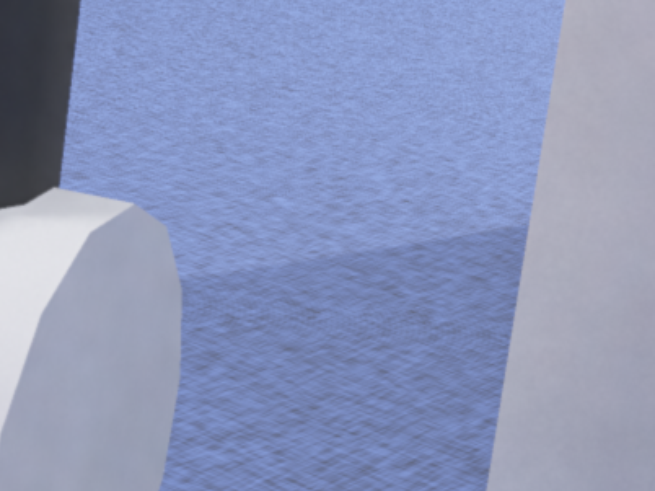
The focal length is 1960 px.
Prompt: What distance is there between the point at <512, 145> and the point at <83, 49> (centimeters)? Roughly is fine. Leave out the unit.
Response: 29

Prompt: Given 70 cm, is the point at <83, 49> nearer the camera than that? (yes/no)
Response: No.

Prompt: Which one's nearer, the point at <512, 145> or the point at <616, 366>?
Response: point at <616, 366>

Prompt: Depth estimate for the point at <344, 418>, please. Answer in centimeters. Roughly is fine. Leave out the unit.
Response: 69

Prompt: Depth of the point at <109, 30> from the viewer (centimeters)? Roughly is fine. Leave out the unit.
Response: 131

